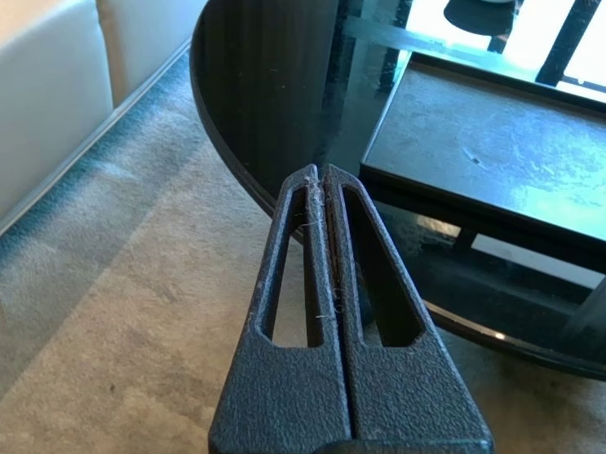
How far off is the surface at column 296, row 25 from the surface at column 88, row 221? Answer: 58.9 cm
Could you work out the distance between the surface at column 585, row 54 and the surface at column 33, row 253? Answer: 98.5 cm
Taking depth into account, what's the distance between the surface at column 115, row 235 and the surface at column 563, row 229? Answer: 80.8 cm
